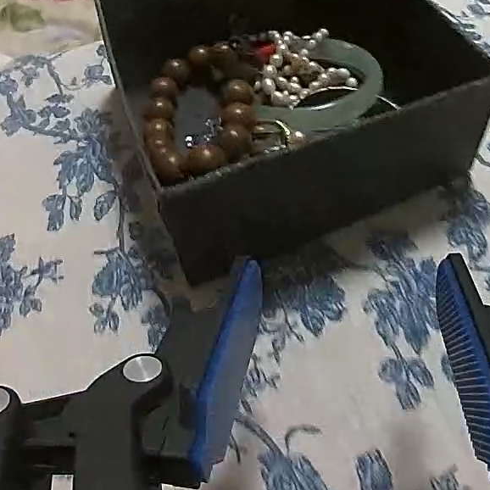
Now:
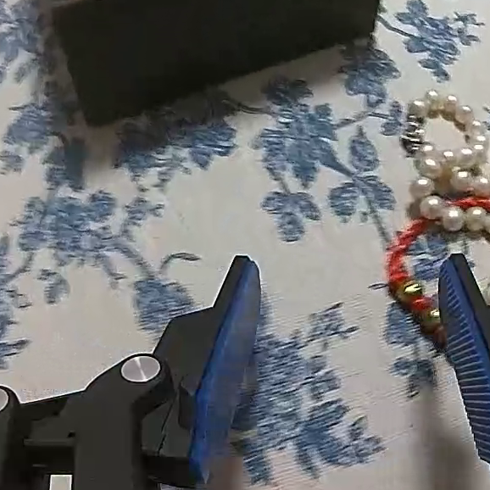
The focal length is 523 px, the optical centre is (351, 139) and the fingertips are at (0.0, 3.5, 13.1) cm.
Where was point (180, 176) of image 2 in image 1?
[294, 344]
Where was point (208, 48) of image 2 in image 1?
[314, 209]
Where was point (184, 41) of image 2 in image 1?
[292, 207]
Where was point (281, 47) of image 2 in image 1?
[384, 199]
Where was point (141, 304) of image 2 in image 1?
[267, 478]
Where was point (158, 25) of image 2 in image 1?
[269, 198]
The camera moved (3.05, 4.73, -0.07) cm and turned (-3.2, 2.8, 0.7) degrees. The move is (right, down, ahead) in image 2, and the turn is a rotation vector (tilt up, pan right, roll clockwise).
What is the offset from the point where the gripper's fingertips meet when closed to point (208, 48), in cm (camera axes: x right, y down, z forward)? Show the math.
Same point in image 1: (314, 209)
Lens distortion: small
With the camera's turn undone = (314, 209) rotated by (3.2, -2.8, -0.7) degrees = (289, 180)
Disparity in y = 180 - 48 = 132 px
Pixels from centre = 180 - 139 = 41 px
Depth = (focal length * move down - pixels from centre * move ahead) / disparity = (523 * 4.73 - 41 * (-0.07)) / 132 = (2473.79 - (-2.87)) / 132 = 2476.66 / 132 = 18.8 cm
Right of the camera ≈ -5.3 cm
Down from the camera ≈ -3.4 cm
From the fingertips = (right, down, depth) - fingertips = (-5.3, -3.4, 18.8) - (0.0, 3.5, 13.1) = (-5.3, -6.9, 5.7) cm
Between the fingers? no
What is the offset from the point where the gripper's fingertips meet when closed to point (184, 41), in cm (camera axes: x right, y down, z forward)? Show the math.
Same point in image 1: (292, 207)
Lens distortion: small
With the camera's turn undone = (292, 207) rotated by (3.2, -2.8, -0.7) degrees = (267, 179)
Disparity in y = 179 - 41 = 138 px
Pixels from centre = 179 - 139 = 40 px
Depth = (focal length * move down - pixels from centre * move ahead) / disparity = (523 * 4.73 - 40 * (-0.07)) / 138 = (2473.79 - (-2.8)) / 138 = 2476.59 / 138 = 17.9 cm
Right of the camera ≈ -6.0 cm
Down from the camera ≈ -3.5 cm
From the fingertips = (right, down, depth) - fingertips = (-6.0, -3.5, 17.9) - (0.0, 3.5, 13.1) = (-6.0, -7.0, 4.8) cm
Between the fingers? no
